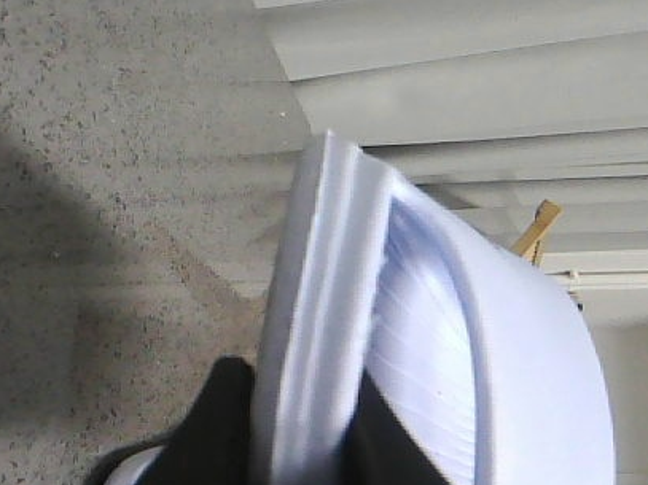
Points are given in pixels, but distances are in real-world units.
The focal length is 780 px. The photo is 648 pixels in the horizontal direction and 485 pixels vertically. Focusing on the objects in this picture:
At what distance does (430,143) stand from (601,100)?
228 millimetres

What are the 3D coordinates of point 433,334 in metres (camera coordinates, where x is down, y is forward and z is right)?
(0.019, 0.167, 0.023)

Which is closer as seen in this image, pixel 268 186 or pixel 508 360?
pixel 508 360

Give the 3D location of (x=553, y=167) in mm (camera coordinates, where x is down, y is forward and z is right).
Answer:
(-100, 1053, 303)

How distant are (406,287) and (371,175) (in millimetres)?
55

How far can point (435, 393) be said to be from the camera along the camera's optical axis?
0.554 ft

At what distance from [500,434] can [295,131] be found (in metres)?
0.647

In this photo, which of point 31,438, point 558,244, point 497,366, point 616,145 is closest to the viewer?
point 497,366

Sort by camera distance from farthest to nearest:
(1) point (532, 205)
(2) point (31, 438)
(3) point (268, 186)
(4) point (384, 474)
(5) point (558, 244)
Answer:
(5) point (558, 244) → (1) point (532, 205) → (3) point (268, 186) → (2) point (31, 438) → (4) point (384, 474)

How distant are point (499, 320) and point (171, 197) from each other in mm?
315

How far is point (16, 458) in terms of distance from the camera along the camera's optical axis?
27.9cm

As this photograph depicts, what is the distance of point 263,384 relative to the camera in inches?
3.67

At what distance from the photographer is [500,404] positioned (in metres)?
0.136

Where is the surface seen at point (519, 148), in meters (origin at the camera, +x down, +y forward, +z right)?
(-0.119, 0.993, 0.246)

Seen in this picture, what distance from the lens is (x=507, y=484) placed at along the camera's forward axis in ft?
0.436

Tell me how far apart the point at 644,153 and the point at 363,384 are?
986 mm

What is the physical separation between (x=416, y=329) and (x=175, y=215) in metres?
0.298

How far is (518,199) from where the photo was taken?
3.819 feet

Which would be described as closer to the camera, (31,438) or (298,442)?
(298,442)

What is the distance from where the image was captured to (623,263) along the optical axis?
144.9 centimetres

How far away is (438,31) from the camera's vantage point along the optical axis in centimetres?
66.6

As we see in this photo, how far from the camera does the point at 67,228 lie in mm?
316
